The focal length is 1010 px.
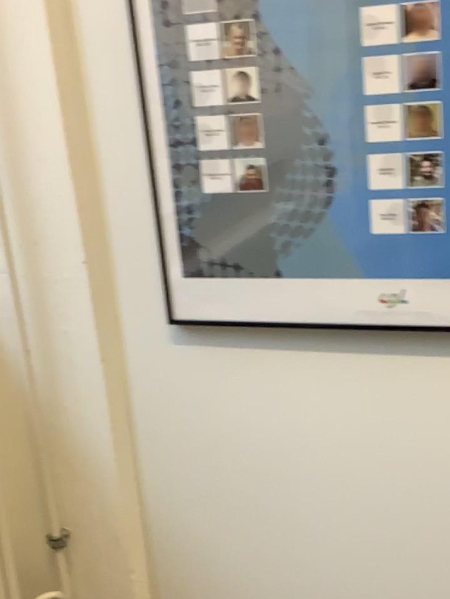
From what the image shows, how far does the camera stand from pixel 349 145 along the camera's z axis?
1823 millimetres

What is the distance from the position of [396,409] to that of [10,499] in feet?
3.02

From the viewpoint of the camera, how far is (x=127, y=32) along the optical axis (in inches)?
76.9

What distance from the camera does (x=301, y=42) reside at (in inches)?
70.9

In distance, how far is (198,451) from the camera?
2162 mm

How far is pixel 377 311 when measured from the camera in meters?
1.89

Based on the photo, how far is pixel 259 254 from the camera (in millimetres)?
1954

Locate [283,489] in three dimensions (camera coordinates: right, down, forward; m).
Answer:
(0.12, 0.40, 2.10)

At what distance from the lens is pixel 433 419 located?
1931 millimetres

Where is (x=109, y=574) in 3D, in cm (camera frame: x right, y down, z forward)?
(-27, 64, 233)

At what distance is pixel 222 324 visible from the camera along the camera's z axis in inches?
80.2

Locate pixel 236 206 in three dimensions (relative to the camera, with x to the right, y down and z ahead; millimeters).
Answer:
(22, -177, 1943)

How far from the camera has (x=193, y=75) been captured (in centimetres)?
190
